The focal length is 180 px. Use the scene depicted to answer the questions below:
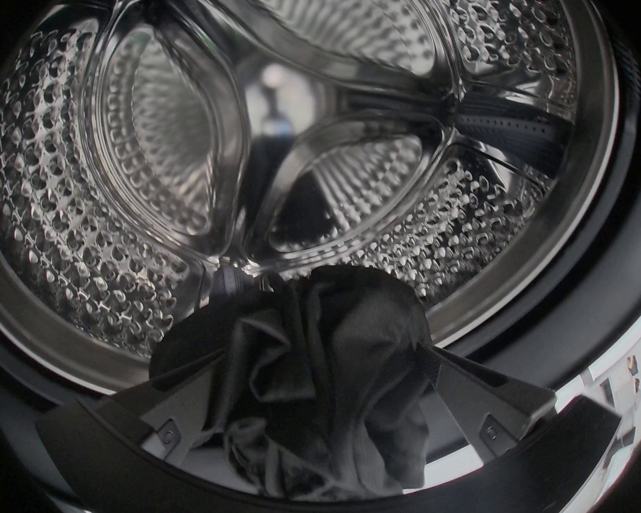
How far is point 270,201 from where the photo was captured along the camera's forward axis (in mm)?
219

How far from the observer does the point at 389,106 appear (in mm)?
174

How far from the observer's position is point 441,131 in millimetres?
212

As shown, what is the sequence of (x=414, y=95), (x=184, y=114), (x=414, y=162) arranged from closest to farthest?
1. (x=184, y=114)
2. (x=414, y=95)
3. (x=414, y=162)

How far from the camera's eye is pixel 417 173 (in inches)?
10.27

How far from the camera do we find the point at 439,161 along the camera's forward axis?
24.0cm

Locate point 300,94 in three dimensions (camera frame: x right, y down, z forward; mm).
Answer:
(-20, -157, 141)

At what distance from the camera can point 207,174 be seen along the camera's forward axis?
0.180m

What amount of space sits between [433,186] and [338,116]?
0.187m

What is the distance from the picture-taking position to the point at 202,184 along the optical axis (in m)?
0.186

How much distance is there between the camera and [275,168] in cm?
19.0

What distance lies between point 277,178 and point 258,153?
0.036m

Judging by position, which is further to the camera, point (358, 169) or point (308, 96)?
point (358, 169)

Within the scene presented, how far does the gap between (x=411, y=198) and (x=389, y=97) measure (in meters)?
0.166

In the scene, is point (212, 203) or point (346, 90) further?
point (212, 203)

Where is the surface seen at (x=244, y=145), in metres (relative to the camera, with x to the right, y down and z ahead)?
(-0.079, -0.114, 0.165)

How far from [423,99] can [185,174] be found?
1.018ft

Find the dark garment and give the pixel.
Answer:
(325,400)

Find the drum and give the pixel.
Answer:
[72, 196]
